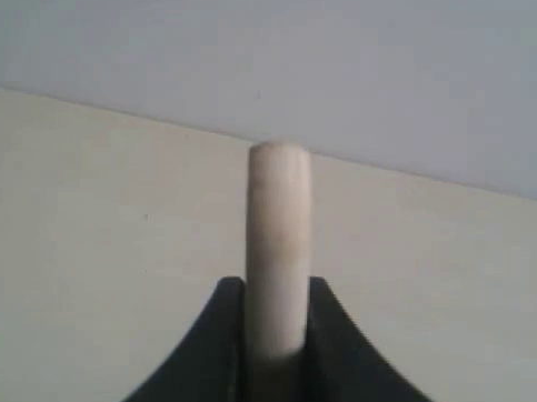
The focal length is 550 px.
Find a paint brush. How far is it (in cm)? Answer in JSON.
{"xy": [278, 221], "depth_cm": 8.7}
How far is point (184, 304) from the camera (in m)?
0.325
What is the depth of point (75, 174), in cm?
41.0
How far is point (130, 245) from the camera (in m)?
0.358
